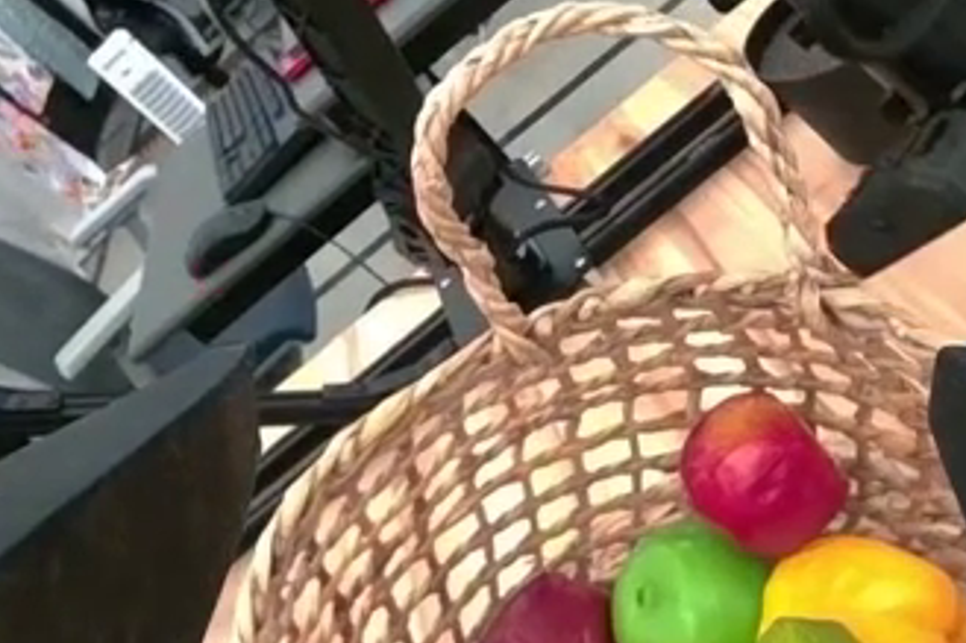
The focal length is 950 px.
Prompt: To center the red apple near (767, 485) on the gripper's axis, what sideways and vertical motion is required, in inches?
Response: The gripper should go 3.4 inches right and 6.7 inches down.

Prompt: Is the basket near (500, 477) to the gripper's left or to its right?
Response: left

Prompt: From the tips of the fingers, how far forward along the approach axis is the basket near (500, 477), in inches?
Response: Roughly 10.3 inches.

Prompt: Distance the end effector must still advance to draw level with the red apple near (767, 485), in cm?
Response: 21.1 centimetres in the pointing direction.

